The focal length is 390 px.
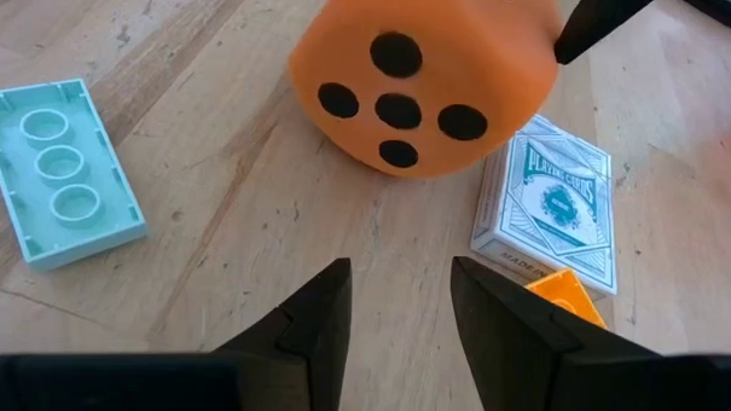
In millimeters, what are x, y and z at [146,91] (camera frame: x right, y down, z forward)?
(-92, -48, 162)

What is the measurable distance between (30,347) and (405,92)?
137 mm

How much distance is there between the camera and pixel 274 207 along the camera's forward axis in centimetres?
15.7

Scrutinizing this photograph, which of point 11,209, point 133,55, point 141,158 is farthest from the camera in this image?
point 133,55

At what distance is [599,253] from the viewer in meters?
0.182

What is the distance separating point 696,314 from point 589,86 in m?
0.170

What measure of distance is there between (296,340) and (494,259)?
138 mm

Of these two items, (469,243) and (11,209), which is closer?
(11,209)

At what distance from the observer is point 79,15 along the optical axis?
168mm

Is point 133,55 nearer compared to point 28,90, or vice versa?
point 28,90

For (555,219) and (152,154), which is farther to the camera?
(555,219)

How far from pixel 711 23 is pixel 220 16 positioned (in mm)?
564

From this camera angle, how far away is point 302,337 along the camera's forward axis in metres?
0.062

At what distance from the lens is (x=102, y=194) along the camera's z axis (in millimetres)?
126

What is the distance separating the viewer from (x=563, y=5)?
1.143 feet

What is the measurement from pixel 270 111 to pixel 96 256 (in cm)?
9.2

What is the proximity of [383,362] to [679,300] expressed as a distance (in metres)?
0.181

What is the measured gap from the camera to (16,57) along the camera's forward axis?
0.149 meters

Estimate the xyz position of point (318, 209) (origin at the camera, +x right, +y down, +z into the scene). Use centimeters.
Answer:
(-2.0, 0.2, 16.4)

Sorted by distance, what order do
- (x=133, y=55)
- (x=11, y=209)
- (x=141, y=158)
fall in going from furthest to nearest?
(x=133, y=55)
(x=141, y=158)
(x=11, y=209)

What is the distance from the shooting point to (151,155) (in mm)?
149

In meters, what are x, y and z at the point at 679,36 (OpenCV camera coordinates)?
(0.329, -0.177, 0.409)

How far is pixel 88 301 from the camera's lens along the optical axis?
119 mm
